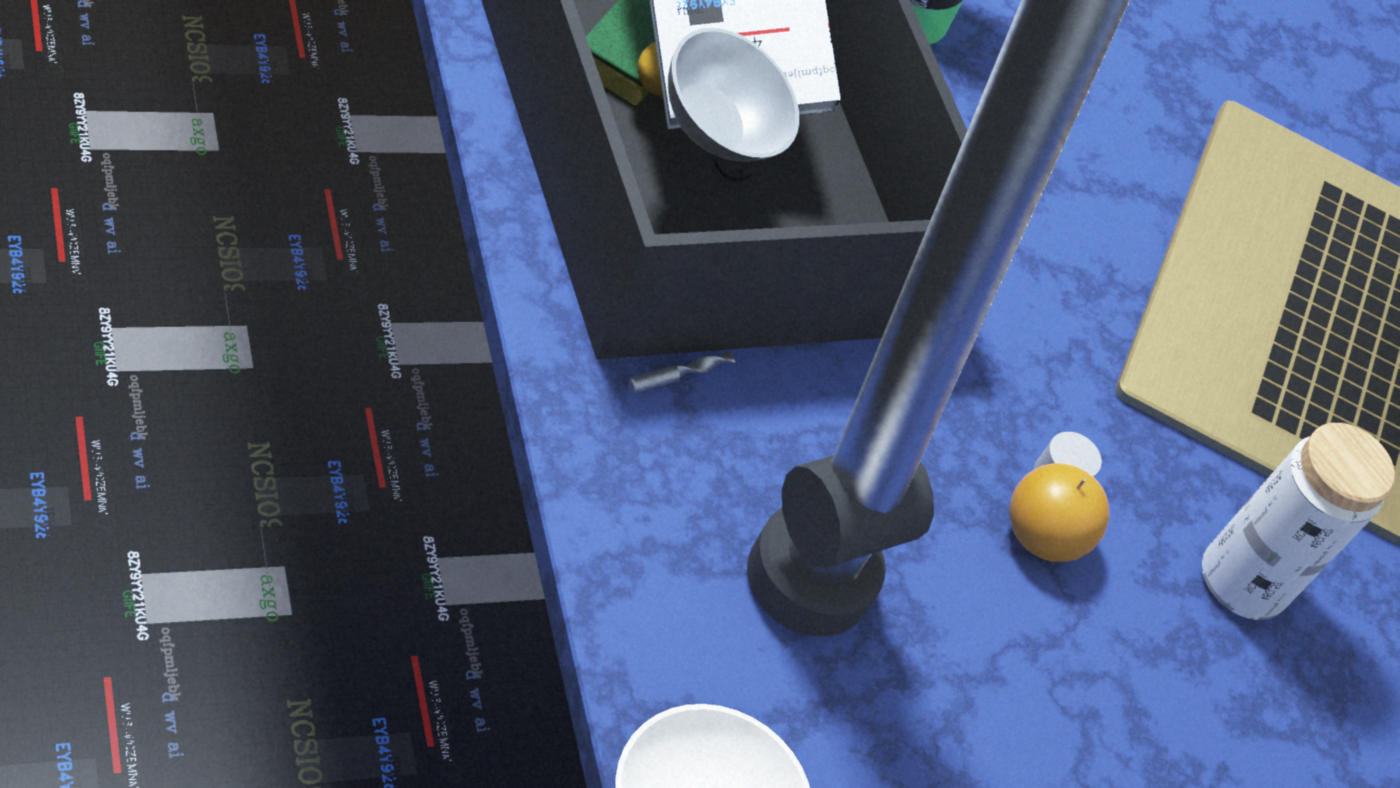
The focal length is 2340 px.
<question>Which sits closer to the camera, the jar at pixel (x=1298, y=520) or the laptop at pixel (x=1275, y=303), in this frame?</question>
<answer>the jar</answer>
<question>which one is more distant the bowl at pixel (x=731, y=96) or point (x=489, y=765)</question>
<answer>point (x=489, y=765)</answer>
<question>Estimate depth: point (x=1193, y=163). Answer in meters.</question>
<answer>approximately 1.81 meters</answer>
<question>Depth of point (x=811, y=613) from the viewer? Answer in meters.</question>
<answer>approximately 1.43 meters</answer>
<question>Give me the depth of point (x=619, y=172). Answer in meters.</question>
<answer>approximately 1.47 meters</answer>
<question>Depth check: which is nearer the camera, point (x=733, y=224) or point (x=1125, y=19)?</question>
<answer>point (x=733, y=224)</answer>
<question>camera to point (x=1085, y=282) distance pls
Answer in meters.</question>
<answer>approximately 1.70 meters</answer>
